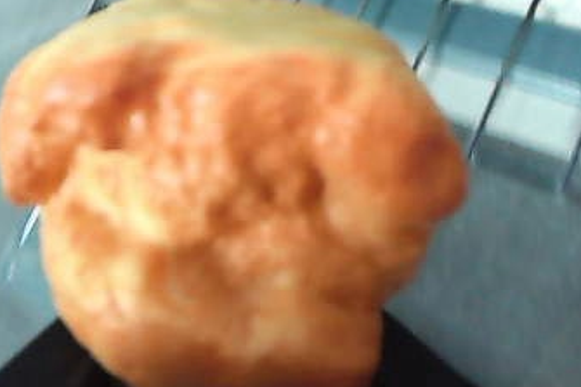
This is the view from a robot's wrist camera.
Any idea how wide the bread @ 231,200 is in centimeters?
4.5 centimetres.
